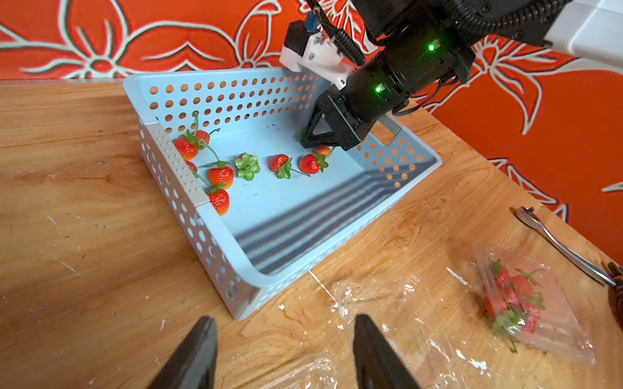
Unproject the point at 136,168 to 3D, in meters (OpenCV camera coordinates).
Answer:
(-0.177, -0.025, 0.259)

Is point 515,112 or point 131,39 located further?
point 515,112

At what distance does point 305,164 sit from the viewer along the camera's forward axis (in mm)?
350

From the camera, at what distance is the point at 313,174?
358 mm

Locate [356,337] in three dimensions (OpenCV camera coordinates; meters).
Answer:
(0.015, 0.045, 0.100)

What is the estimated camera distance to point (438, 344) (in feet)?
0.924

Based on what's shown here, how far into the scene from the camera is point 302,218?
0.307 metres

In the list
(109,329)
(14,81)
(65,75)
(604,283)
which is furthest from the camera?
(604,283)

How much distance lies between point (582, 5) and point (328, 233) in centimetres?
25.6

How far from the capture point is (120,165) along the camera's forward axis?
0.254 m

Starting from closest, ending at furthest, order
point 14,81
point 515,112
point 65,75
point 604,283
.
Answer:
point 14,81
point 65,75
point 604,283
point 515,112

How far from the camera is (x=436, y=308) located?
1.009ft

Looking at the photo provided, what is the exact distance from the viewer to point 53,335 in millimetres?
164

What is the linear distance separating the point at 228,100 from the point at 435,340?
0.314 metres

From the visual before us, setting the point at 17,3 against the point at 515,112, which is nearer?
the point at 17,3

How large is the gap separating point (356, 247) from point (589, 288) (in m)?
0.383

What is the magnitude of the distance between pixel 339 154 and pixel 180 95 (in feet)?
0.766

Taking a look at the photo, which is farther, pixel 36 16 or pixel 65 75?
pixel 65 75

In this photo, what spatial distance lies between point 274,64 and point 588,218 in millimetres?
684

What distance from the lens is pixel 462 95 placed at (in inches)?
26.98

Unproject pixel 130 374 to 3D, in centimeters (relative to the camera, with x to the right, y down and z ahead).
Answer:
(-11.5, 10.6, 17.1)

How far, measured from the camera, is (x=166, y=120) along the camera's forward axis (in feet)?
0.866

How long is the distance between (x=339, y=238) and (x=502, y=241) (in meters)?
0.340
